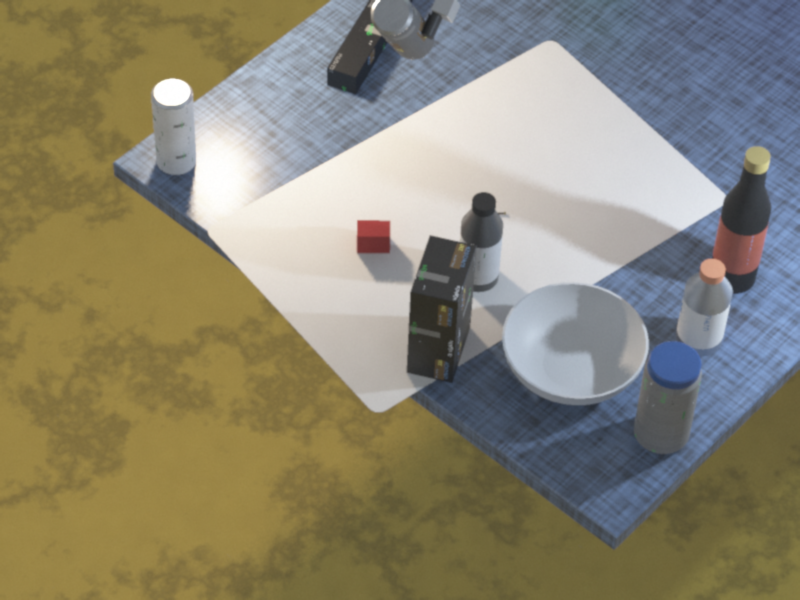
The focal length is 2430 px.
What's the distance from my viewpoint to the spot at pixel <499, 592>? Give it in centimeters.
=> About 385 centimetres.
Please report the distance between the lens and the bowl @ <575, 343>. Give it in centimeters.
=> About 304 centimetres.
Under 620 centimetres from the camera, the block @ <373, 236>? Return a boolean.
=> True
Work out how far the spot at pixel <628, 349> is from the camera's viewpoint. Give it in centimeters.
=> About 301 centimetres.
